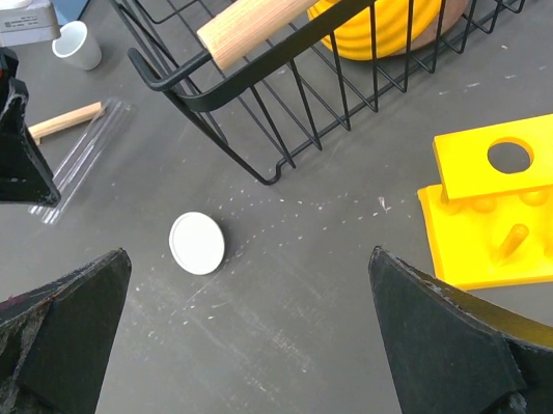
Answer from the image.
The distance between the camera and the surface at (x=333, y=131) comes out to 0.352 m.
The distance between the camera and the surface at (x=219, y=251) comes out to 0.328 m.
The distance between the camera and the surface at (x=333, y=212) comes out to 0.329 m.
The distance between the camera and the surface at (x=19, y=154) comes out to 0.301 m.
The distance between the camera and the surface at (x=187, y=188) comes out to 0.373 m.
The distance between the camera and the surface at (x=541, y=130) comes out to 0.218 m.
